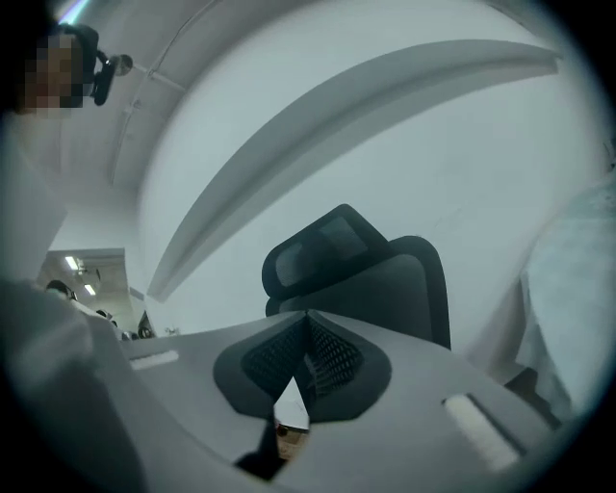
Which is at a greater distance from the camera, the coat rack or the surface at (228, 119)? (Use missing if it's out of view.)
missing
Is a chair visible? (Y/N)
Y.
